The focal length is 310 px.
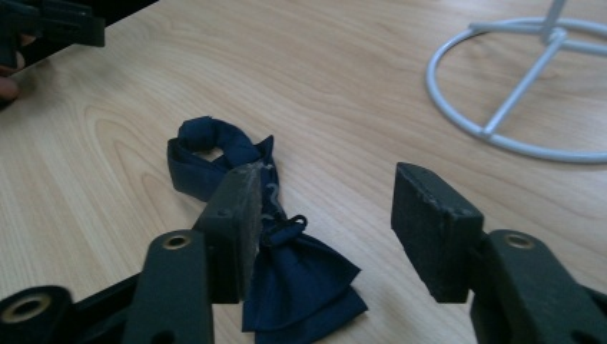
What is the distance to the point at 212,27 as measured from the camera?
1.038 feet

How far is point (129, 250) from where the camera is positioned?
0.17 m

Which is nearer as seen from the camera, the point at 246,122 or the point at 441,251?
the point at 441,251

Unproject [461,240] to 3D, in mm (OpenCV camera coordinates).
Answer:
(38, 16, 74)

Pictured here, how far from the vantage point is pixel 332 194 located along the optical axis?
0.17 meters

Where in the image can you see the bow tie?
(287, 273)

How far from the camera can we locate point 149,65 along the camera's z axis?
0.954 ft

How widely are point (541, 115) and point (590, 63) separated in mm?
61

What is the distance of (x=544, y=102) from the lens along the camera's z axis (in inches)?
7.18

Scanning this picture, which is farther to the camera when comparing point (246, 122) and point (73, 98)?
point (73, 98)

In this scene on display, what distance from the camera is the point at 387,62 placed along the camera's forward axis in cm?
23.1

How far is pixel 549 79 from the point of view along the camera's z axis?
0.19m

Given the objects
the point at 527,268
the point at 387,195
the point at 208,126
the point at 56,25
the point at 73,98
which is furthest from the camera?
the point at 73,98

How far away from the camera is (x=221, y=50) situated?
0.932 feet

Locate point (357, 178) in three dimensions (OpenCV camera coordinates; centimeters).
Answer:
(3.0, 0.3, 17.1)

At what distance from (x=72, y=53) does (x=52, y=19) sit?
4.63 inches

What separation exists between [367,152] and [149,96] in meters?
0.19

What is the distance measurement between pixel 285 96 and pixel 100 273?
157 millimetres
